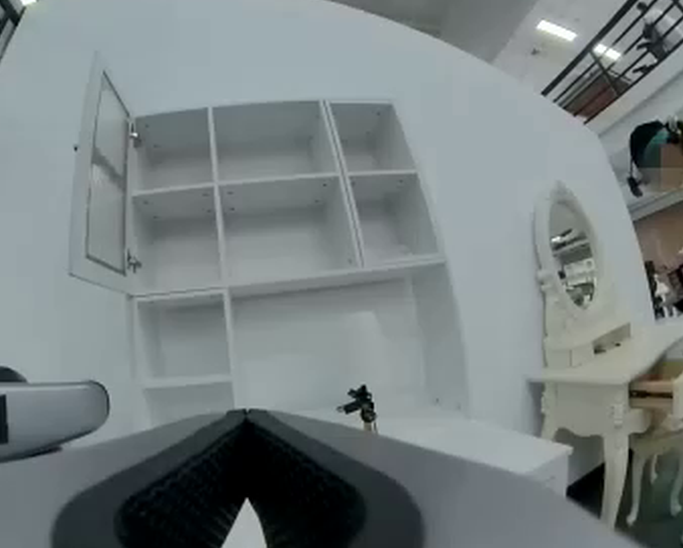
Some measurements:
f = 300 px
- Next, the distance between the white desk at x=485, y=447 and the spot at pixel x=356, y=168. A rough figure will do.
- 108 cm
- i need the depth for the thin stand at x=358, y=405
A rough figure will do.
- 79 cm
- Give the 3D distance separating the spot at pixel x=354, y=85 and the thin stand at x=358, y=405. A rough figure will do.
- 142 cm
